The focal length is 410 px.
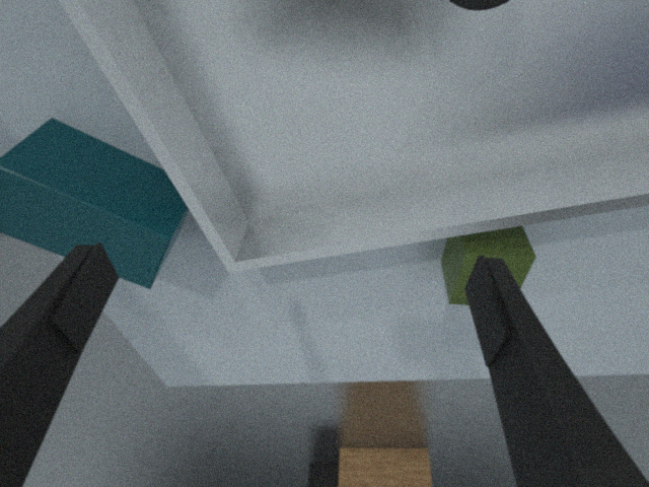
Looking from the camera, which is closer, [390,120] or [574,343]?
[390,120]

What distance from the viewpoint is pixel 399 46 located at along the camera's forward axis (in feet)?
0.57

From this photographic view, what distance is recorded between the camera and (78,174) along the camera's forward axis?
198 millimetres

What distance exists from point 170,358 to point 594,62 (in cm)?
36.4

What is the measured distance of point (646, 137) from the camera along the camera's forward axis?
19.4 cm

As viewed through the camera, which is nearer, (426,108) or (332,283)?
(426,108)

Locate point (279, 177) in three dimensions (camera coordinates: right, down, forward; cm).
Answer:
(-2.5, -3.6, 22.4)

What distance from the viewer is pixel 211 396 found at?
1.99m

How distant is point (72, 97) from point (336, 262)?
172 millimetres

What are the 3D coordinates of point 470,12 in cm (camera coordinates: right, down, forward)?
(5.9, -9.3, 16.5)

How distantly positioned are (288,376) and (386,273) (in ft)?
0.52

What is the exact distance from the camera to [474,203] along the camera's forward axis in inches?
7.94

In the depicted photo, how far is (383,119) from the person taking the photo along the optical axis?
0.20 meters

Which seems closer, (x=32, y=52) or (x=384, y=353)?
(x=32, y=52)

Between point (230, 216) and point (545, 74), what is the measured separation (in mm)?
166

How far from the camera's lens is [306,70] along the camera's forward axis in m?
0.18

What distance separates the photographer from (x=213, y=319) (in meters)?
0.32
